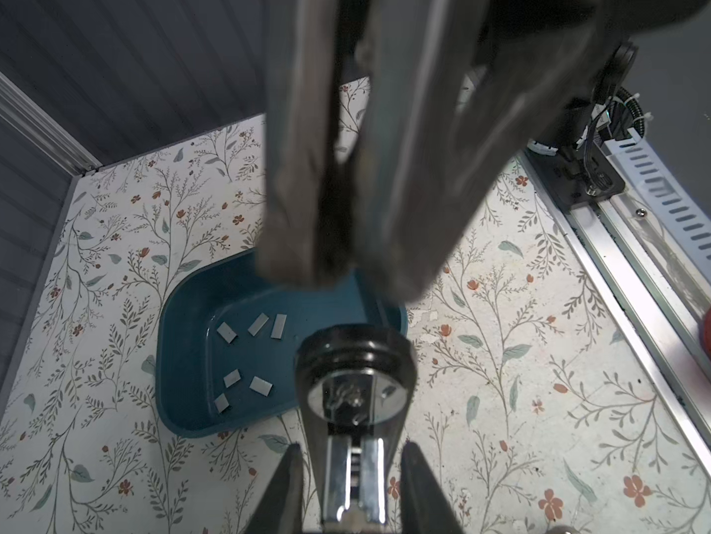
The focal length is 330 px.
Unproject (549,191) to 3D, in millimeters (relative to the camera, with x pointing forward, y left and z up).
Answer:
(395, -226, 82)

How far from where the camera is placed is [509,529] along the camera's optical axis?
0.26 metres

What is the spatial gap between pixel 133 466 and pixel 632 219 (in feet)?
1.91

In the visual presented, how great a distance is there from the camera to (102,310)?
457 mm

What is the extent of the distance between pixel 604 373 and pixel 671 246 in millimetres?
148

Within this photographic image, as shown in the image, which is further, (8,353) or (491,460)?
(8,353)

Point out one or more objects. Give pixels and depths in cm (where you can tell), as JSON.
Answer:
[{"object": "small black-and-chrome metal stapler", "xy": [355, 396]}, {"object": "staples", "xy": [258, 324], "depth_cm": 38.7}, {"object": "dark teal rounded plastic tray", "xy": [182, 345], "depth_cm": 35.9}, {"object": "floral-print tabletop", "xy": [517, 386], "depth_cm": 30.9}]

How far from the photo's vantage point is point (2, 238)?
50.5 cm

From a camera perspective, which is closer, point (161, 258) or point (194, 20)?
point (161, 258)

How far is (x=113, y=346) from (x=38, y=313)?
0.16 meters

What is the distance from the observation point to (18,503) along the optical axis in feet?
1.16

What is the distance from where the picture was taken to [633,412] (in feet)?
0.93

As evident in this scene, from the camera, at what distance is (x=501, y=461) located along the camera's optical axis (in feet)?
0.93

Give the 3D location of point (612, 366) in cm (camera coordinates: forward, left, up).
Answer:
(30.0, -22.9, -8.3)

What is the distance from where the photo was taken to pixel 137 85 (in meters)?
0.58

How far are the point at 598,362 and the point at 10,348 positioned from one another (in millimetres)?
745

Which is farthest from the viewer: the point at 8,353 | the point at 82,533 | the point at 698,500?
the point at 8,353

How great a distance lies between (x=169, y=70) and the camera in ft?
1.87
